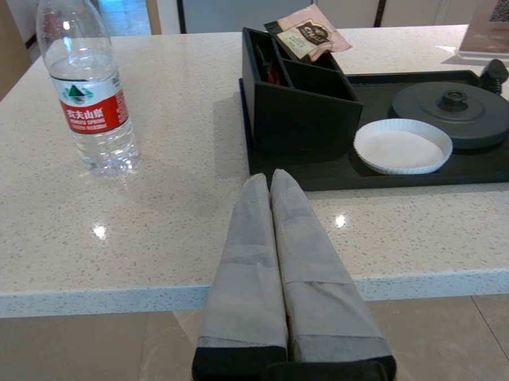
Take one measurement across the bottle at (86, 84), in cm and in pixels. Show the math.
Physical size ~ 5.3 cm
Endpoints: (57, 92), (119, 76)
Size in the image = sqrt((119 - 57)**2 + (92 - 76)**2) = 64 px
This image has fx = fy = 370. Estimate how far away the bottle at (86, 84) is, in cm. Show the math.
Depth = focal length * physical size / size in the image = 370 * 5.3 / 64 = 30.6 cm
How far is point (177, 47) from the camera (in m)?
0.680
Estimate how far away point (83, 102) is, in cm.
30.6
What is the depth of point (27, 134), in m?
0.482
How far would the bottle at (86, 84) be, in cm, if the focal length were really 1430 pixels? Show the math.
Depth = focal length * physical size / size in the image = 1430 * 5.3 / 64 = 118.4 cm
